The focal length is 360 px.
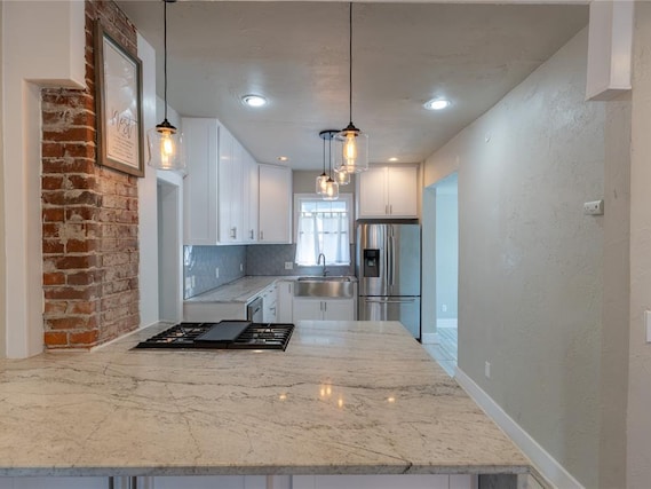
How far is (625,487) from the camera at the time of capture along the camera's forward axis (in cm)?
131

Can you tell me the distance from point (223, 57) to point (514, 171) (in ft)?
6.60

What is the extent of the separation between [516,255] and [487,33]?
4.57 ft

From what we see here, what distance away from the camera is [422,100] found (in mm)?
2660

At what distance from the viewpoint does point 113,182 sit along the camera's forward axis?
1.67 m

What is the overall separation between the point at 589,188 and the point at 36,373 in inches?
98.0

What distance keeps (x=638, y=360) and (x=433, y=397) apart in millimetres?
836

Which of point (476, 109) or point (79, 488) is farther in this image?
point (476, 109)

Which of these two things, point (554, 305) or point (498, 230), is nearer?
point (554, 305)

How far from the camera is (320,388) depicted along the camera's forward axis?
3.90 feet

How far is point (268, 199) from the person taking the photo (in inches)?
189

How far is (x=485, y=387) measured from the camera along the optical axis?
9.71 feet

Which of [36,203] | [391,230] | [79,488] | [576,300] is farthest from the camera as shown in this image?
[391,230]

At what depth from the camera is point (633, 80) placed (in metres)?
1.30

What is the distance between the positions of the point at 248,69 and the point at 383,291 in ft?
10.6

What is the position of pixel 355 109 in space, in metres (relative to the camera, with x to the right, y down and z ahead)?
(0.23, -1.06, 2.84)

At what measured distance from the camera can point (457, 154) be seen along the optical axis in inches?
141

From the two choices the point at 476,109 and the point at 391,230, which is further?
the point at 391,230

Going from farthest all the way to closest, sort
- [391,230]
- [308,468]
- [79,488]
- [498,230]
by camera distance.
[391,230]
[498,230]
[79,488]
[308,468]

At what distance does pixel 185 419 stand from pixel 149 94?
1.72m

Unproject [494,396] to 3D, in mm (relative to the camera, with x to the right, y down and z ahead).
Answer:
(1315, 1181, 2784)

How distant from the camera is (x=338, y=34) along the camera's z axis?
1.83 m

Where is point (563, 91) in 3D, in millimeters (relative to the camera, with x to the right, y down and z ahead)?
(1292, -832, 1942)
